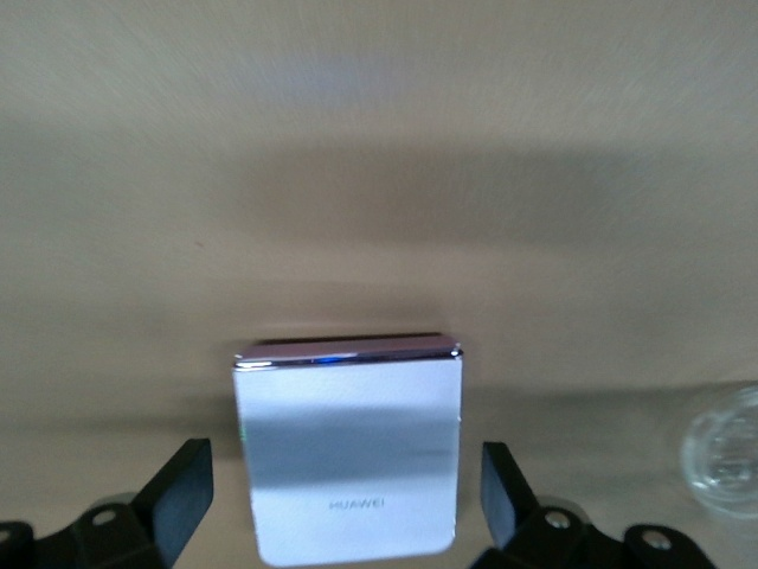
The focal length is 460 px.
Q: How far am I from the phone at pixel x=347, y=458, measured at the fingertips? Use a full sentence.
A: The separation between the fingertips and the phone at pixel x=347, y=458 measures 3mm.
